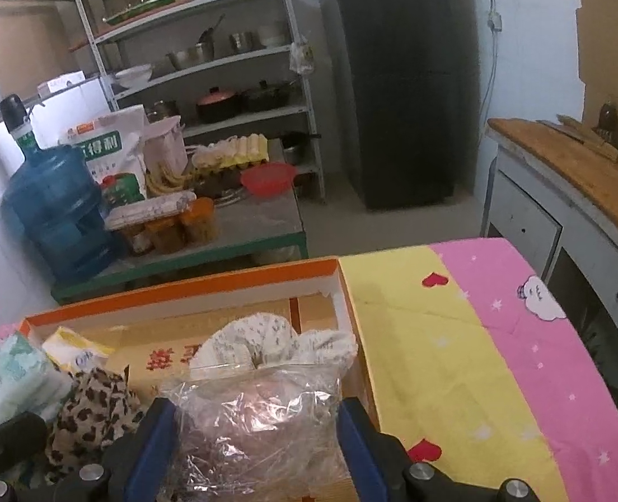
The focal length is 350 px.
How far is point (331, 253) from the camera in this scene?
163.9cm

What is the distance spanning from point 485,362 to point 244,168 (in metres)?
1.181

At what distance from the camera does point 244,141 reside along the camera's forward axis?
137.7 centimetres

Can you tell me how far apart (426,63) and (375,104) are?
0.367m

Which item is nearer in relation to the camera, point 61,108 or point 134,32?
point 61,108

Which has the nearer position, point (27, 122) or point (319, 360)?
point (319, 360)

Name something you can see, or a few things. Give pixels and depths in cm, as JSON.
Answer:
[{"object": "desk", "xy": [457, 345], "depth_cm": 21.4}]

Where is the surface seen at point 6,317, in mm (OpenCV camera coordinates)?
(-794, 137, 638)

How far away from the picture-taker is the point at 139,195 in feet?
3.731

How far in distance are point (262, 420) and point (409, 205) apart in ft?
6.370

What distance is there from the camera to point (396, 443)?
0.085 m

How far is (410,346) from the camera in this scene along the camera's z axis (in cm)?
21.9

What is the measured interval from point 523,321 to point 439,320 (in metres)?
0.071

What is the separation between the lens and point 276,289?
0.851 feet

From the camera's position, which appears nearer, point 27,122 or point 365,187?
point 27,122

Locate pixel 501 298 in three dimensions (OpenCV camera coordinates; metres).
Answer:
(0.156, 0.031, 0.244)

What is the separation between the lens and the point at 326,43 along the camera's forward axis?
175.2cm

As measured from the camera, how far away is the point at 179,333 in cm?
24.7
